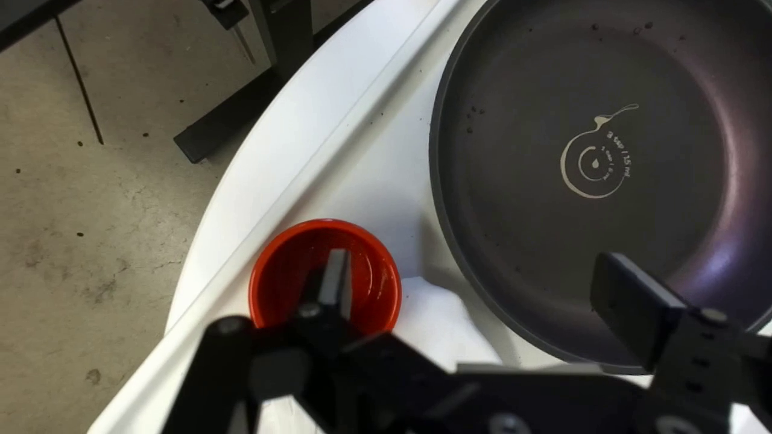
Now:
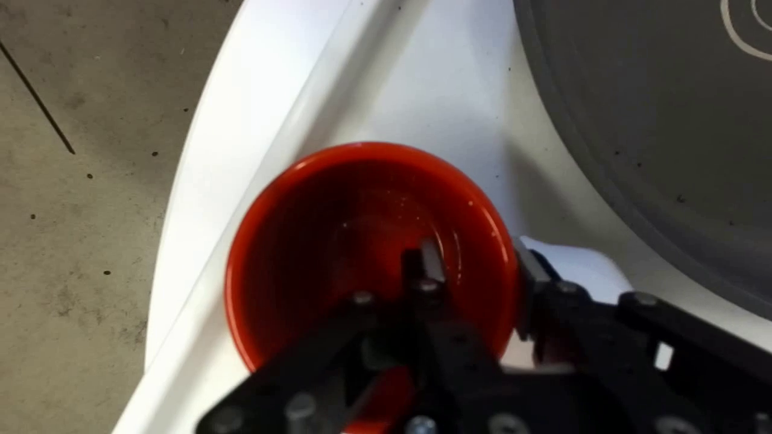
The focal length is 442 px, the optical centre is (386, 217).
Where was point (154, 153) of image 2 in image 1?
[145, 134]
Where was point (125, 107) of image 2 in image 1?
[125, 87]
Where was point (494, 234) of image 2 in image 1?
[392, 276]
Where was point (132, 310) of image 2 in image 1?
[98, 273]
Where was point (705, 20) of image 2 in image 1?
[549, 165]
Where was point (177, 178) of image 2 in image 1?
[212, 202]
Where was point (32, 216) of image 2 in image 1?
[18, 170]
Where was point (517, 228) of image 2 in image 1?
[419, 269]
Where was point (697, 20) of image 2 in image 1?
[544, 165]
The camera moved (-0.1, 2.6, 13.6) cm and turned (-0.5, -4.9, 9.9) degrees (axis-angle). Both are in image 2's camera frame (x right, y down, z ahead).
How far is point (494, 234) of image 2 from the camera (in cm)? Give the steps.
Same point in image 1: (392, 276)
Lens distortion: small
With the camera's turn undone = (392, 276) rotated by (0.5, 4.9, -9.9) degrees = (440, 267)
Shift in x = 440 - 494 = -54 px
Pixels from centre = 440 - 386 = 54 px
Depth = (focal length × move right - pixels from centre × move ahead) / shift = (442 × (-0.1) - 54 × 13.6) / (-54) = (-44.2 - 734.4) / (-54) = -778.6 / (-54) = 14.4 cm
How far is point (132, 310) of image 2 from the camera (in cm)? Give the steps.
Same point in image 1: (98, 273)
Lens distortion: small
With the camera's turn undone = (98, 273) rotated by (0.5, 4.9, -9.9) degrees = (162, 310)
Shift in x = 162 - 132 = 30 px
Pixels from centre = 162 - 386 = -224 px
Depth = (focal length × move right - pixels from centre × move ahead) / shift = (442 × (-0.1) - (-224) × 13.6) / 30 = (-44.2 - (-3046.4)) / 30 = 3002.2 / 30 = 100.1 cm
